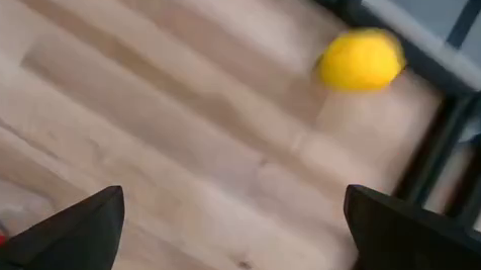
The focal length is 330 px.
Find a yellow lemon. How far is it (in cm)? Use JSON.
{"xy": [361, 63], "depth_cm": 25.4}
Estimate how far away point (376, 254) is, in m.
0.09
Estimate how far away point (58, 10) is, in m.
0.26
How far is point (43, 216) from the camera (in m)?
0.26
